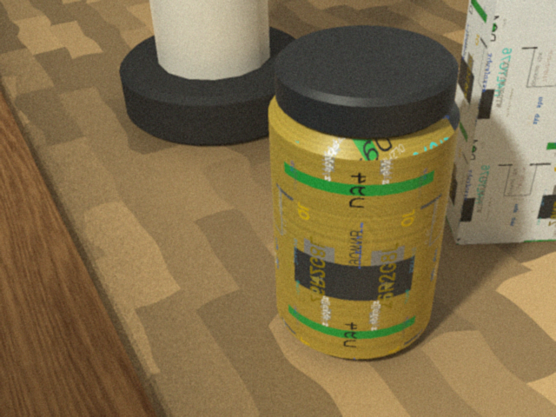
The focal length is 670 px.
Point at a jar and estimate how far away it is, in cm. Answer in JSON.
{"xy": [360, 185], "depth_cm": 22.3}
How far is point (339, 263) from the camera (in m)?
0.25
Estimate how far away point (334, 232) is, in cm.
23.8
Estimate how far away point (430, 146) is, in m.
0.22
